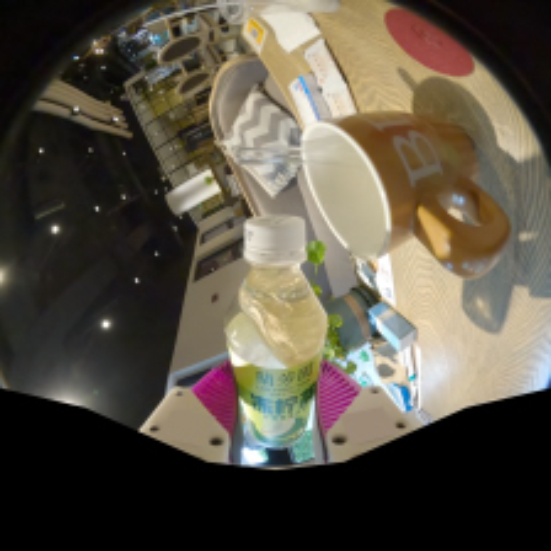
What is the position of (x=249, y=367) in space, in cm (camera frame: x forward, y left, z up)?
(9.5, 1.3, -4.4)

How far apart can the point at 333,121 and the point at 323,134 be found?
0.01 metres

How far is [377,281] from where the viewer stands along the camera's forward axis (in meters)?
0.40

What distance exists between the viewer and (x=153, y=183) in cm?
452.8

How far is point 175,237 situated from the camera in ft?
15.27

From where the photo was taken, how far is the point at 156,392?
1.64m

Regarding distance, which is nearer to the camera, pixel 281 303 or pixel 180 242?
pixel 281 303

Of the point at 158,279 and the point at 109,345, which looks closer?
the point at 109,345

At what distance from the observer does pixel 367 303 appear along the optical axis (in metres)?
0.46

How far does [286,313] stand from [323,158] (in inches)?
4.00

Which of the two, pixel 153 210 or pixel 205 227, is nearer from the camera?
pixel 153 210

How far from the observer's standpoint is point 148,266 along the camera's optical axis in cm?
366.9

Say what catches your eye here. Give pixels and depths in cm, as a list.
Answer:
- tan cup (394, 193): 7.4 cm
- bottle (279, 321): 9.3 cm

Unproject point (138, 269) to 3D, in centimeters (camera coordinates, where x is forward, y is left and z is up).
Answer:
(335.4, 252.5, 9.2)

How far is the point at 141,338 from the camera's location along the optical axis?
224.4 centimetres

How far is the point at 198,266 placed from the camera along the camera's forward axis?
4.26 m

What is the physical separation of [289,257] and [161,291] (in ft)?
12.79

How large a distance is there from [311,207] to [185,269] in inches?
142.21
